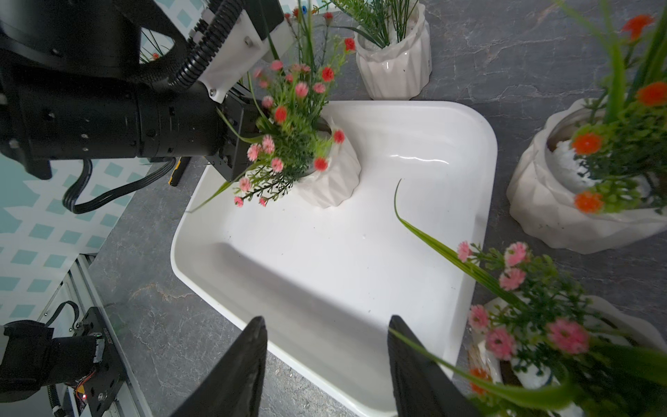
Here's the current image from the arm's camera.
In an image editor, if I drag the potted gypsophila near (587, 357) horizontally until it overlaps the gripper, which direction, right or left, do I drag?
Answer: left
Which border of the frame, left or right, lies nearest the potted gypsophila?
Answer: right
